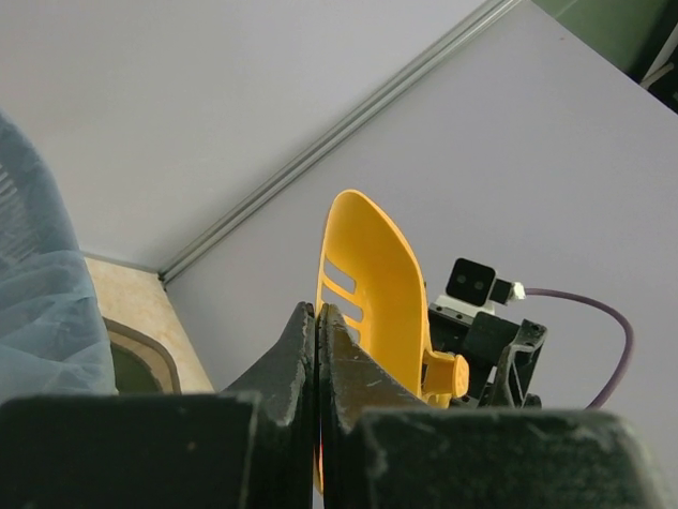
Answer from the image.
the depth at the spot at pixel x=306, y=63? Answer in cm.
77.9
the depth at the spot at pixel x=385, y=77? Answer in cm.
93.3
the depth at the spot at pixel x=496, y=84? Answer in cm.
90.0
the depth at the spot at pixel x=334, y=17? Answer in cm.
73.2
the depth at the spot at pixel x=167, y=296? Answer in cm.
101.5
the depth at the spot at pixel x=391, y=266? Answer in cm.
20.5
